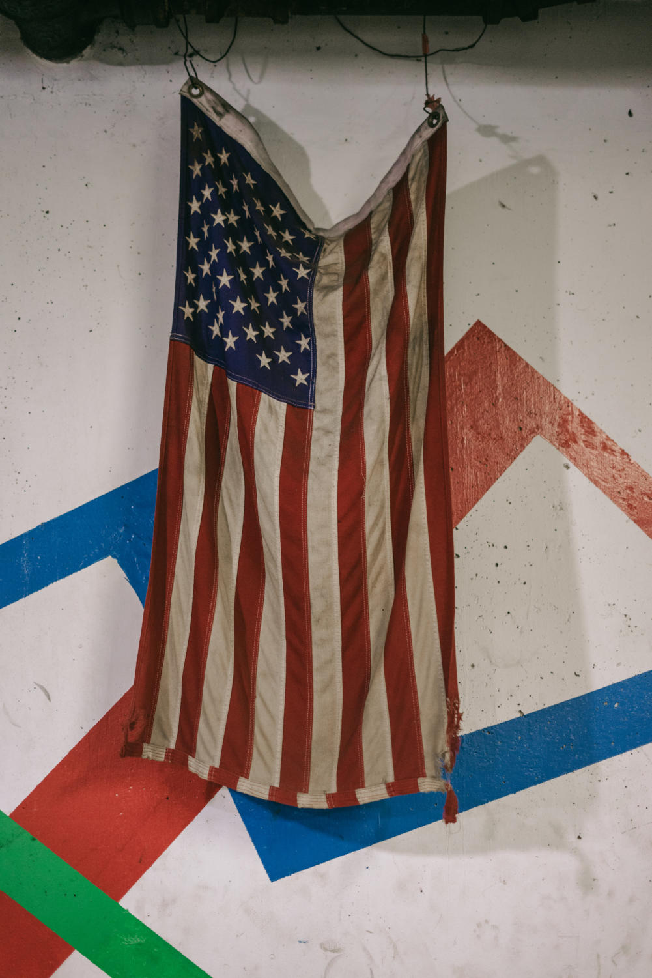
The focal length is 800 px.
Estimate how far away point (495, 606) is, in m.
1.88
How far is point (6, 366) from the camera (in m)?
1.92
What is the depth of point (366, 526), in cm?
167.3
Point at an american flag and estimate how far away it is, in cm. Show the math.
Pixel: (301, 487)
Edge pixels: (242, 117), (301, 804)
Size in pixels = √((301 − 242)² + (804 − 117)²) = 690 px
True size ≈ 146.0 cm
Depth = focal length × true size / size in pixels = 800 × 146.0 / 690 = 169.3 cm
